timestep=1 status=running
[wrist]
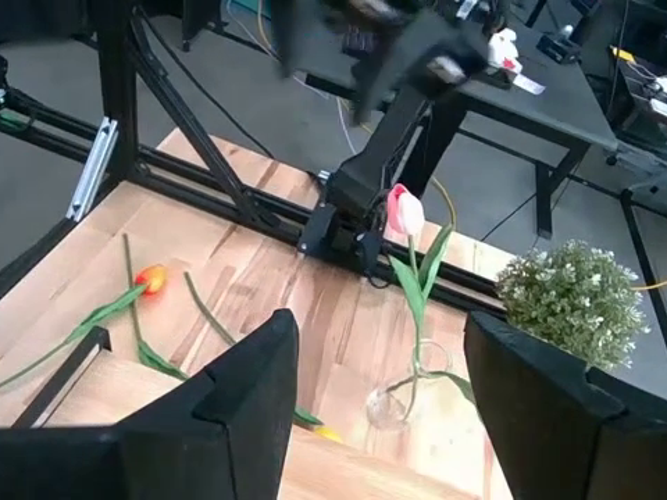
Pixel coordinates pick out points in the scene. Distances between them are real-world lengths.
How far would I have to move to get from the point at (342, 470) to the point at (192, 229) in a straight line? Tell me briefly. 442 millimeters
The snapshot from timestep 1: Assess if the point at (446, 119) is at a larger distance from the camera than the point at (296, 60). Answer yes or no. Yes
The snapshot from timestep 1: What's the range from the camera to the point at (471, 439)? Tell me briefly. About 586 millimeters.
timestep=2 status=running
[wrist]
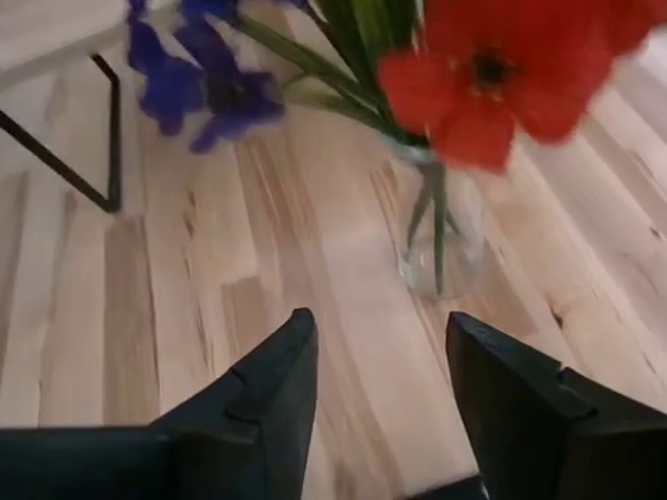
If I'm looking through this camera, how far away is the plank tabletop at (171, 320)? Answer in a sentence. I'd say 344 millimeters.
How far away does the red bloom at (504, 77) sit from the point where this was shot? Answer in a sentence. That's 75 millimeters.
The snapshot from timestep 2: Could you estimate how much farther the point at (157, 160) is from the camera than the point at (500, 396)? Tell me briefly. About 357 millimeters further away.
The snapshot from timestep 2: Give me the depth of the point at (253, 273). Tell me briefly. Approximately 346 millimeters.
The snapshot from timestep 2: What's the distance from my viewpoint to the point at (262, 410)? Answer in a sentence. It's about 62 millimeters away.
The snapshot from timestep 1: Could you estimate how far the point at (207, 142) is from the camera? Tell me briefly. About 644 millimeters from the camera.
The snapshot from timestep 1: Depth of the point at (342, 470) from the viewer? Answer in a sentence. It's 376 millimeters away.
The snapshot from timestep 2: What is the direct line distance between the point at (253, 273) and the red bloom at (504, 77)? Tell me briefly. Straight line: 289 millimeters.
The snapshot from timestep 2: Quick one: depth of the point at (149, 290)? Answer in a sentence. The depth is 362 millimeters.
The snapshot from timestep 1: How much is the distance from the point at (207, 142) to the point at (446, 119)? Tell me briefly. 625 millimeters or so.
